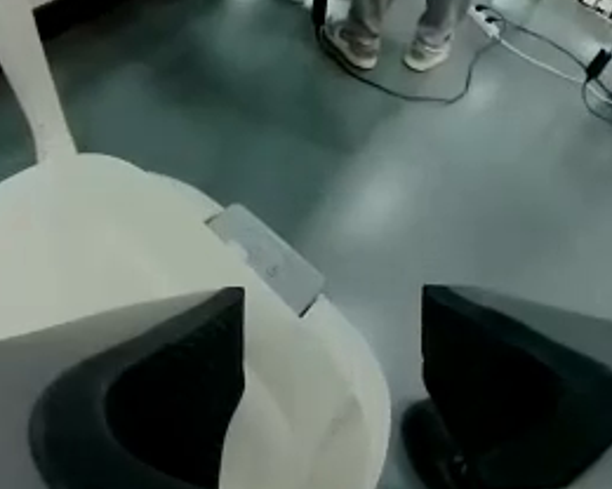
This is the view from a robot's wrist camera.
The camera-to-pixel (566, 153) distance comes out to 36 inches.
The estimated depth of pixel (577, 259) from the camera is 29 inches.
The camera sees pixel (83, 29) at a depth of 31 inches.
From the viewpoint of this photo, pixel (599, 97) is 46 inches away.
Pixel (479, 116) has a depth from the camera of 36 inches.
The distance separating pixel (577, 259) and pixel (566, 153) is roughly 15 inches.
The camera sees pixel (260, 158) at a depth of 28 inches.
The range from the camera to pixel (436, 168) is 31 inches.
